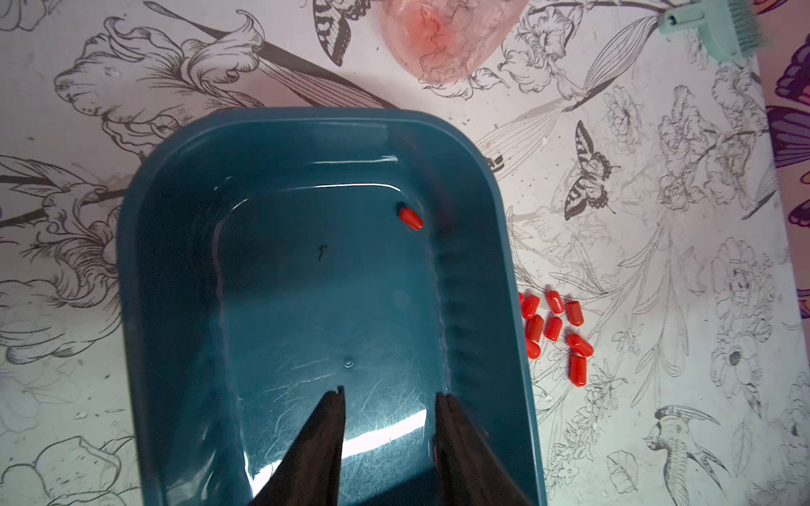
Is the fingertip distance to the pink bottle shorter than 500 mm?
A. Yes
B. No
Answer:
A
